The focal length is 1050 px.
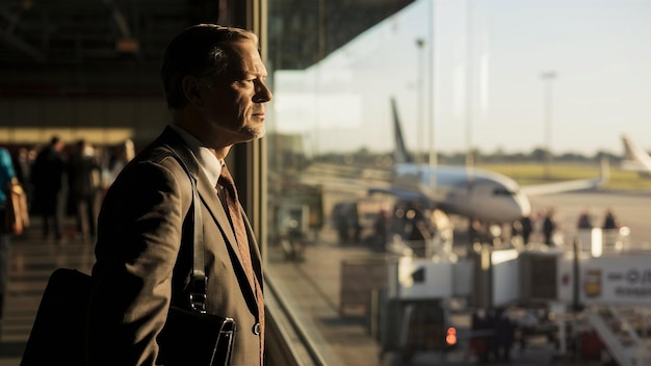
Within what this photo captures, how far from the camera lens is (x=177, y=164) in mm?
1492

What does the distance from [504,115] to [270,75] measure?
39615 mm

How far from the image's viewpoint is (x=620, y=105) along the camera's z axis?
121 feet

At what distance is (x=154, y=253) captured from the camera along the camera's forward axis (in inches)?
54.1

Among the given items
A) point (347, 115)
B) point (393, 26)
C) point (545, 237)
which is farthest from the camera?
point (545, 237)

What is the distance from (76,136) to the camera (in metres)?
28.4

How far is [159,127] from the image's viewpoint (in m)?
29.7

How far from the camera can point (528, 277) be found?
23.7 m

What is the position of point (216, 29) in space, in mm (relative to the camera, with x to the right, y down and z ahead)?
(-167, -235, 1613)

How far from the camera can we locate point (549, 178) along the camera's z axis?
45.6 metres

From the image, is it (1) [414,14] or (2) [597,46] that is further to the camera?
(2) [597,46]

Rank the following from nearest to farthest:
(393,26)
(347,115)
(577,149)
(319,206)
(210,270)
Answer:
1. (210,270)
2. (319,206)
3. (347,115)
4. (393,26)
5. (577,149)

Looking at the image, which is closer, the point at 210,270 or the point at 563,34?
the point at 210,270

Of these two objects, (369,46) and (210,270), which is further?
(369,46)

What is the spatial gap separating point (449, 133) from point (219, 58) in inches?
1365

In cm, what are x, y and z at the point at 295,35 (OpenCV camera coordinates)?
(-28, -137, 980)

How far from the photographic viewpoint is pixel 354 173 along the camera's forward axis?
66.3 ft

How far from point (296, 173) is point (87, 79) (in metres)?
18.9

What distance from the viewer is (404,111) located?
34094 mm

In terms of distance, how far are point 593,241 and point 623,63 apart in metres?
11.2

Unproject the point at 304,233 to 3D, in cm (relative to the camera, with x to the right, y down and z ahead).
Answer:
(-25, 60, 1245)

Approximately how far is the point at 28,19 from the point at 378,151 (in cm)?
860

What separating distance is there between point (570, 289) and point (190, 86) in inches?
846
